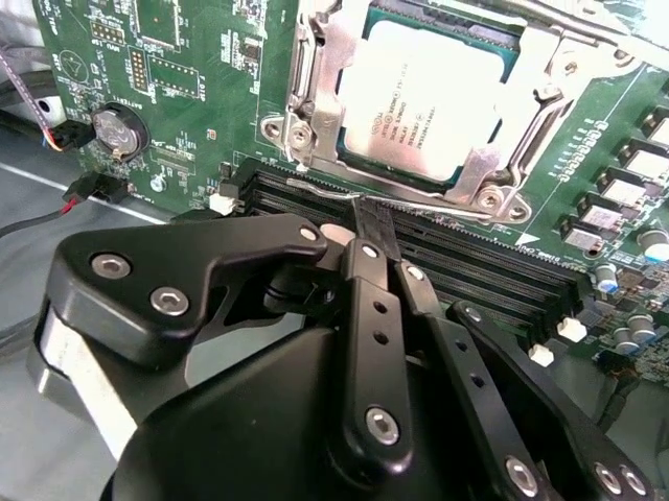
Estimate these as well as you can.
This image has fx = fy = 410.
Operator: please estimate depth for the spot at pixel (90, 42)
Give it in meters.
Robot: Looks like 0.15 m.
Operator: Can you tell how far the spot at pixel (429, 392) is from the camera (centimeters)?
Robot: The spot at pixel (429, 392) sits about 9 cm away.
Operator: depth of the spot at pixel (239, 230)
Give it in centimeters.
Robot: 10 cm from the camera.
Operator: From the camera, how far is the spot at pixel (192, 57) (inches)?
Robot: I'd say 6 in.
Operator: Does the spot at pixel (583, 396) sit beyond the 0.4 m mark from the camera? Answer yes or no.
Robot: no
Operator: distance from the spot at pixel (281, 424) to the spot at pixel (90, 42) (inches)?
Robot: Just about 6 in.
